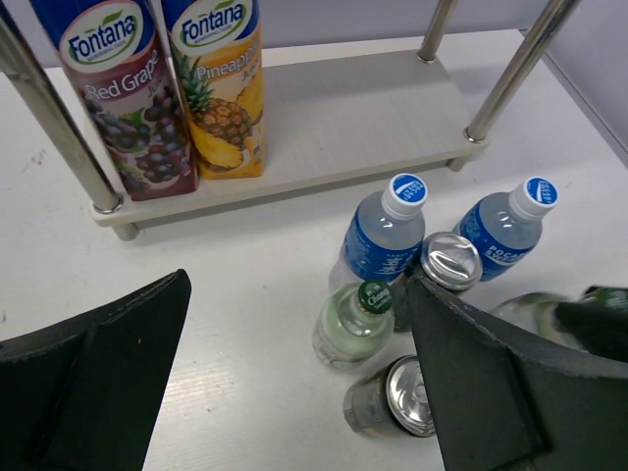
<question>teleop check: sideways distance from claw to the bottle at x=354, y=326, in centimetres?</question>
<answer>3.9 centimetres to the right</answer>
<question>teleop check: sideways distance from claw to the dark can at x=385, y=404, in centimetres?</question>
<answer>5.8 centimetres to the right</answer>
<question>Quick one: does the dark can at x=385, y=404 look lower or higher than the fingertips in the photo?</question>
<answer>lower</answer>
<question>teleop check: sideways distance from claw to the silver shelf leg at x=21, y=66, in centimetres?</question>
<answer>18.9 centimetres to the left</answer>
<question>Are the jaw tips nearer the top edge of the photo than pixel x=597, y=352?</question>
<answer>yes</answer>
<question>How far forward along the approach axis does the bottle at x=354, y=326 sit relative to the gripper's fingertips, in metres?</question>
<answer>0.061 metres</answer>
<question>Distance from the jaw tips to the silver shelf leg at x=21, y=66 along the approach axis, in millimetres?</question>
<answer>163 millimetres</answer>
